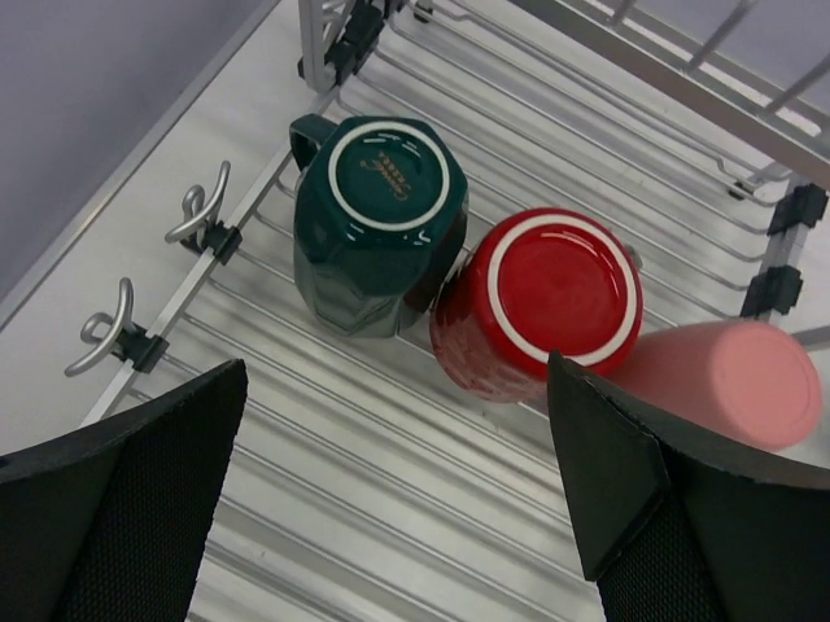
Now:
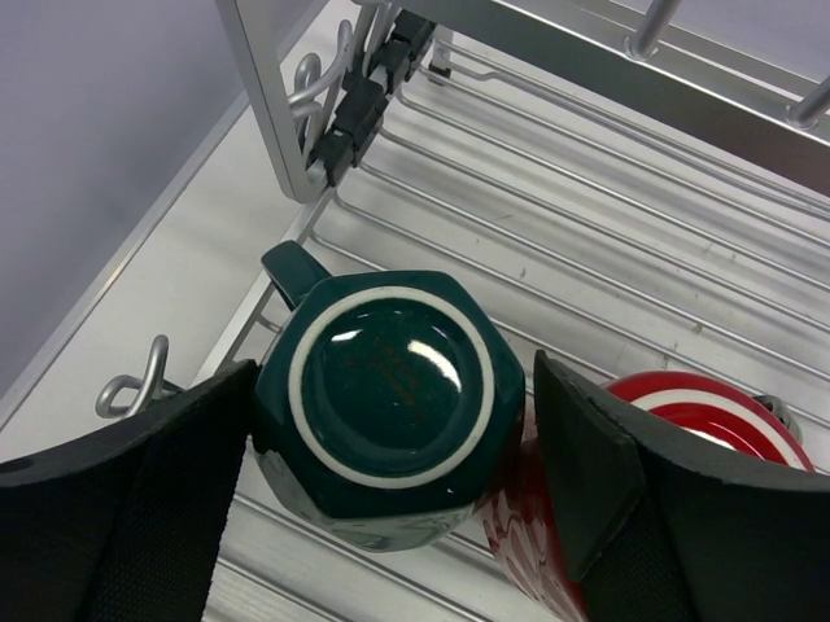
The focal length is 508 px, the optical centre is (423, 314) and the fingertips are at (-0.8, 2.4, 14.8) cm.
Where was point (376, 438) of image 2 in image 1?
[378, 204]
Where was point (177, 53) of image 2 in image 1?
out of view
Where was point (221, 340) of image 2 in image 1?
[244, 199]
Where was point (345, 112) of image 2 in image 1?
[352, 27]
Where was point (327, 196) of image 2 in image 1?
[333, 93]
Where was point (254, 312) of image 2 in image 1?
[273, 178]
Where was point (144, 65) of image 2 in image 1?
out of view
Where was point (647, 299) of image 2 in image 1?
[574, 201]
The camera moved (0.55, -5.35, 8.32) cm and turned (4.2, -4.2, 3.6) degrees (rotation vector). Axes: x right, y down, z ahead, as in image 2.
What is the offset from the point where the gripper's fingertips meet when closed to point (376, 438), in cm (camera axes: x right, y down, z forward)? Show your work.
In image 1: (378, 204)
Lens distortion: small
With the camera's turn undone = (378, 204) rotated by (-4.2, 4.2, -3.6) degrees = (410, 245)
Parallax in y = 245 - 438 = -193 px
Pixels from centre = 245 - 314 = -69 px
Depth = (focal length * move down - pixels from centre * move ahead) / parallax = (508 * (-5.35) - (-69) * 8.32) / (-193) = (-2717.8 - (-574.08)) / (-193) = -2143.72 / (-193) = 11.1 cm
Right of the camera = (x - centre x) * depth / focal length = (376 - 423) * 11.1 / 508 = -1.0 cm
Down from the camera = (y - centre y) * depth / focal length = (438 - 314) * 11.1 / 508 = 2.7 cm
From the fingertips = (right, down, depth) - fingertips = (-1.0, 2.7, 11.1) - (-0.8, 2.4, 14.8) = (-0.2, 0.3, -3.7) cm
Would closing now pinch that exact spot? no
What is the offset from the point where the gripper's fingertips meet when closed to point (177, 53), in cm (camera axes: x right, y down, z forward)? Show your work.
In image 1: out of view, so can't triangulate
Estimated depth: about 29.2 cm
Right of the camera: about -14.4 cm
Down from the camera: about -15.3 cm
From the fingertips = (right, down, depth) - fingertips = (-14.4, -15.3, 29.2) - (-0.8, 2.4, 14.8) = (-13.6, -17.7, 14.4) cm
Would closing now pinch that exact spot? no
